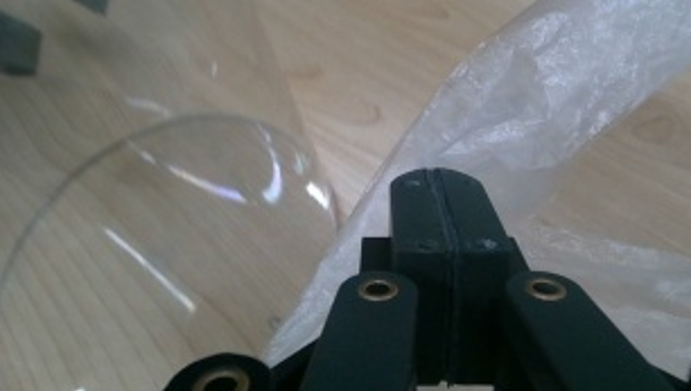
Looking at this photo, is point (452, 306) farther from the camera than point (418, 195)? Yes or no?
no
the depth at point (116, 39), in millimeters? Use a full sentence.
Point (116, 39) sits 280 mm from the camera.
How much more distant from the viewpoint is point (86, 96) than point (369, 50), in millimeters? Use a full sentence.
In this image, point (86, 96) is behind point (369, 50) by roughly 35 mm.
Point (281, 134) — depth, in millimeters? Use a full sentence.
The range from the camera to point (281, 134) is 213 mm.
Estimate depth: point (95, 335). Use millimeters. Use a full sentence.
The distance from the camera to point (95, 335) comes out to 188 mm.
